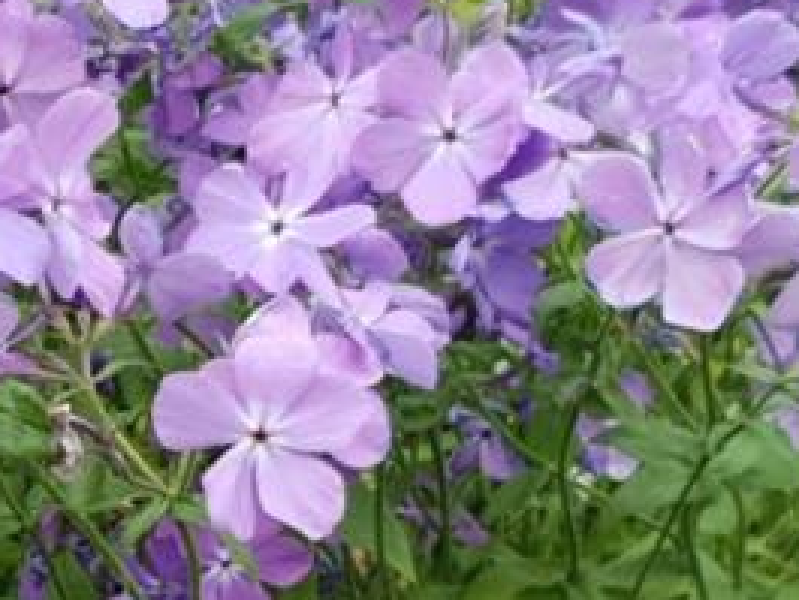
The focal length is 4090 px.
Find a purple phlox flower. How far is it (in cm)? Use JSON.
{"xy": [275, 423], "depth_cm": 49.6}
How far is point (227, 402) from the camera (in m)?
0.494
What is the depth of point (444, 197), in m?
0.543
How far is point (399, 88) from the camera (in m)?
0.550
